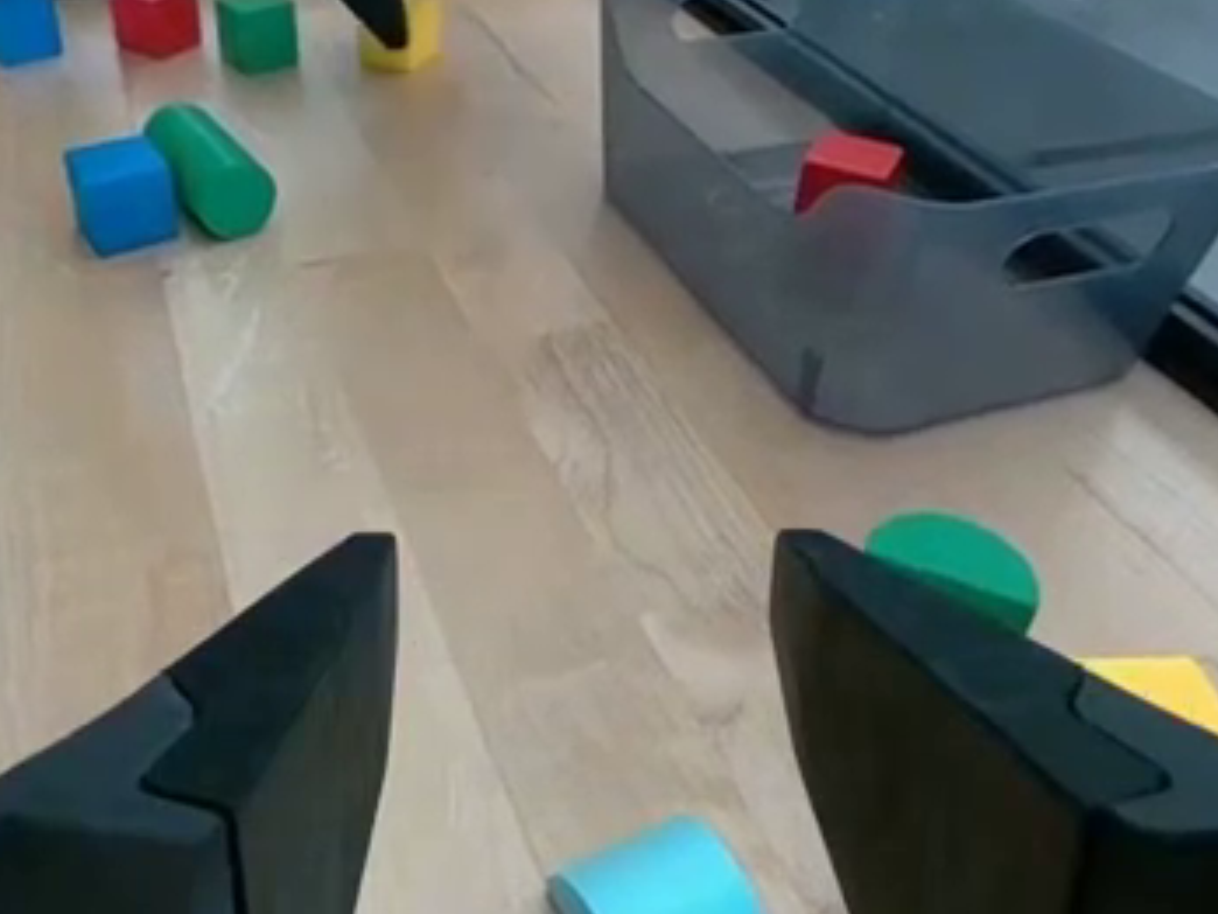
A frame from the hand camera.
Prompt: If an editor dragged the two together until they overlapped, respecting occlusion by depth, which of the blue cube at pixel [117, 169] or the green block at pixel [936, 544] would stay fully visible?
Response: the green block

Prompt: From the camera's spot, on which side of the blue cube at pixel [117, 169] should I tell someone to look for the green block at pixel [936, 544], right or left?
Response: right

Prompt: If the camera pans left, does the blue cube at pixel [117, 169] leave the frame later or earlier than whatever is at the centre right now?
Response: later

Prompt: To push the green cylinder at pixel [229, 187] toward the green block at pixel [936, 544], which side of the green cylinder at pixel [229, 187] does my hand go on, right or left, from the camera's view?
Response: left

Prompt: Scanning the photo from top to bottom, do you reach the blue cube at pixel [117, 169] before the green block at pixel [936, 544]?
Response: yes

Prompt: Using screen coordinates where y increases downward, is the dy needed to move a cursor from the green block at pixel [936, 544] to the blue cube at pixel [117, 169] negative or positive?
Response: negative

